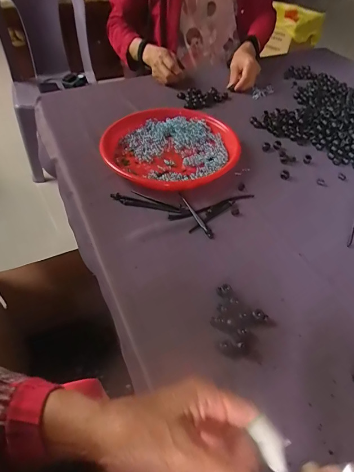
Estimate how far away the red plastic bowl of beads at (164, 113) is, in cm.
60.9
